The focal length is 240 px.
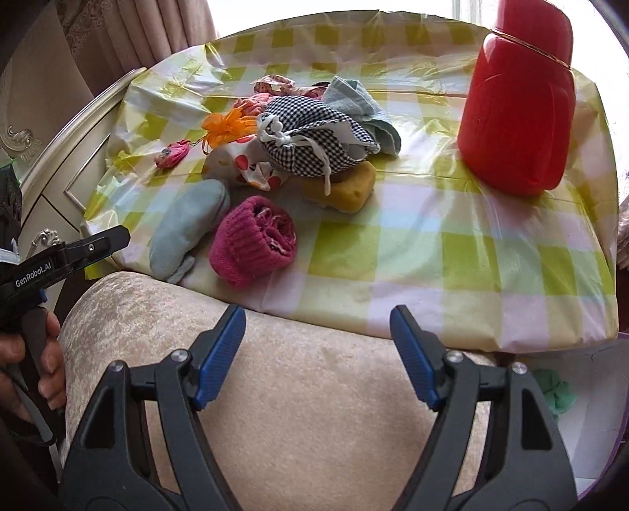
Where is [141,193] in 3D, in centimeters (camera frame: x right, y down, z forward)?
(-31.3, -9.1, 33.9)

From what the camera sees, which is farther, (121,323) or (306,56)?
(306,56)

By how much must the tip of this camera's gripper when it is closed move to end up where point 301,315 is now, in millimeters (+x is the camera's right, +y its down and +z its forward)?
(-14, 17, 52)

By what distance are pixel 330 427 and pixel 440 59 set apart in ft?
2.012

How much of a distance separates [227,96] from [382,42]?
37.9 centimetres

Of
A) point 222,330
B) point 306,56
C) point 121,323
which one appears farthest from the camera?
point 306,56

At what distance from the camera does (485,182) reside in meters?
0.220

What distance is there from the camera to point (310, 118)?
18.6 centimetres

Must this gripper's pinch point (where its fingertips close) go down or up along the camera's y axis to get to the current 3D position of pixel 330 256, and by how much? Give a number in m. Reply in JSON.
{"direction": "up", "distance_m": 0.027}

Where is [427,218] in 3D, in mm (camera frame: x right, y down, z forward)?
(102, -25, 209)

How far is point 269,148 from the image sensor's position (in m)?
0.180

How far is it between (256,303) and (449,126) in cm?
34.4

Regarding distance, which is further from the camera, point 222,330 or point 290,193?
point 290,193

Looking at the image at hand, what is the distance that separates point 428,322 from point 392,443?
9.9cm

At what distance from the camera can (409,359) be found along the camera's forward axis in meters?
0.087

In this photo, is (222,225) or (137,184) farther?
(137,184)

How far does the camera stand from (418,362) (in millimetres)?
77

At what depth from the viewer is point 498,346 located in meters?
0.137

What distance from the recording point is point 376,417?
0.092 meters

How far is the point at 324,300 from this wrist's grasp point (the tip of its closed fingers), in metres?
0.056

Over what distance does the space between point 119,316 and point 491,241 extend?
0.330m

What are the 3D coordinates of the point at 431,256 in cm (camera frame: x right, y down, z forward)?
(9.5, 1.0, 18.8)

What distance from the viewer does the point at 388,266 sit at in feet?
0.627

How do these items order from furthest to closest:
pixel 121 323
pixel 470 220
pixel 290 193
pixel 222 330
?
pixel 290 193 > pixel 470 220 > pixel 121 323 > pixel 222 330

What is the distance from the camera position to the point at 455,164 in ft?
0.796

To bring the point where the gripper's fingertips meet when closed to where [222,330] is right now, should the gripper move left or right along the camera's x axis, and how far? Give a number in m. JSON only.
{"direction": "left", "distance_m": 0.040}

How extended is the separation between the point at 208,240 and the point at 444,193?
0.252m
